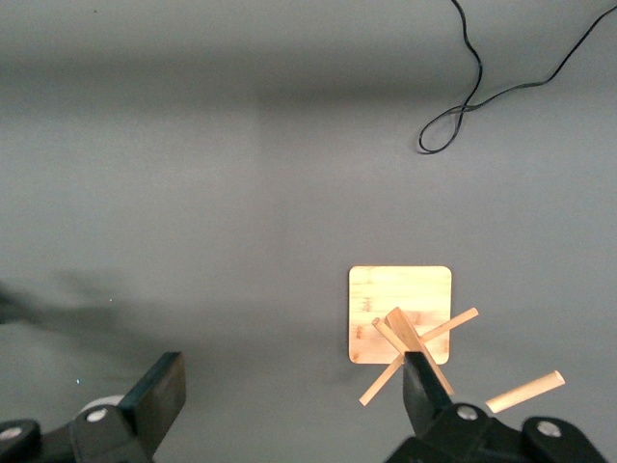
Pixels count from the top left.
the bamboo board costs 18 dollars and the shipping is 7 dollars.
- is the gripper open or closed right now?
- it's open
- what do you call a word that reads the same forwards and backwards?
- a word like that is called a palindrome.
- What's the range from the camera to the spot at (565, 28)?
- 55.1 cm
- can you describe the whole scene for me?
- a plain grey surface takes up most of the view, with a thin black cable looping in from the top right. near the bottom there's a pale square wooden board with rounded corners, with several wooden sticks piled over it and another lying off to the right. two dark gripper fingers poke in from the bottom edge.
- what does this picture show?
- it shows a gripper above a plain grey surface with a square wooden board, some wooden sticks and a black cable on it.
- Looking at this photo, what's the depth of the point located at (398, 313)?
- 56.9 cm
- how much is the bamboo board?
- 18 dollars
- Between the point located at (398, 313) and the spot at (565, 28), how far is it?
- 49.2 cm
